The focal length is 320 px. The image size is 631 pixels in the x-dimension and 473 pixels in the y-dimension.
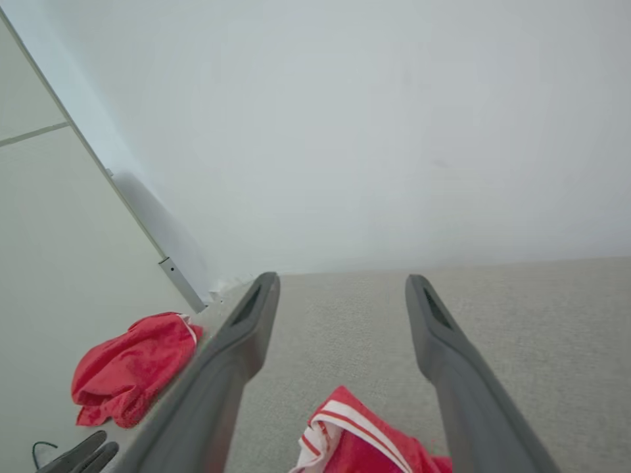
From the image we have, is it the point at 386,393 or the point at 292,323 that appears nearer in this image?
the point at 386,393

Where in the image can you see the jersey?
[366,441]

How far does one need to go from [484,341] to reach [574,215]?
382mm

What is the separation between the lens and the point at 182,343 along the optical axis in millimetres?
468

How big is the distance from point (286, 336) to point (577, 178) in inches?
19.53

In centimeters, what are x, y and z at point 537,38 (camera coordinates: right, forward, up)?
(28.6, 38.6, 25.8)

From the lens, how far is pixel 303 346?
0.39m

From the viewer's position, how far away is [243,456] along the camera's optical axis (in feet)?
0.96

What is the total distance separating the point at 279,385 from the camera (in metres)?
0.35

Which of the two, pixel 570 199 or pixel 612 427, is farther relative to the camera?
pixel 570 199

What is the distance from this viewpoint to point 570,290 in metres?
0.28

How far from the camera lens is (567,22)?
0.38 meters

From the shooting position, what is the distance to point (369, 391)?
0.29 m

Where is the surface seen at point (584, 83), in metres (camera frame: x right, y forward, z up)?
(0.357, 0.390, 0.205)

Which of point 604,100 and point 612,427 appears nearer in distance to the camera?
point 612,427

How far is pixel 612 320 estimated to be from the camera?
23.9 centimetres

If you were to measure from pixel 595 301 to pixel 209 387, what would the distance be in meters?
0.33

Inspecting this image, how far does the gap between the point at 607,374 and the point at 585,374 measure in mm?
13
